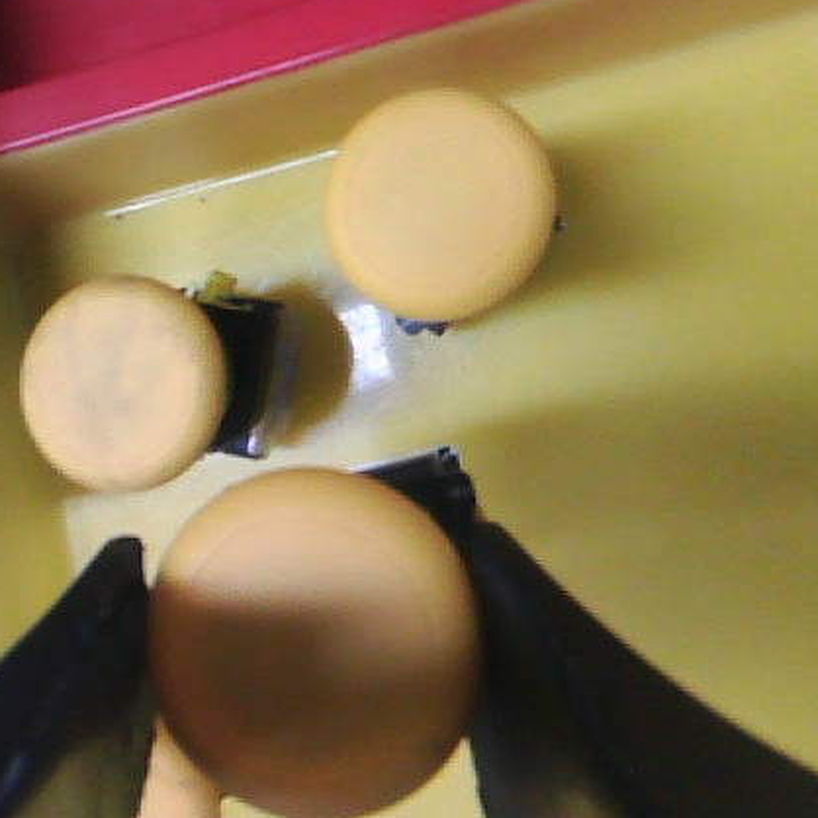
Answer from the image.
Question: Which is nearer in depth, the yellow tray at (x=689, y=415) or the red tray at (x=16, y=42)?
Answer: yellow tray

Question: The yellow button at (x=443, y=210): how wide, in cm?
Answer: 4

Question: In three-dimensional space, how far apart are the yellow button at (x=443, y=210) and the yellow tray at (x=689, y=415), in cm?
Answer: 10

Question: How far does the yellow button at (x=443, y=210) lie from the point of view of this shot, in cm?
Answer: 16

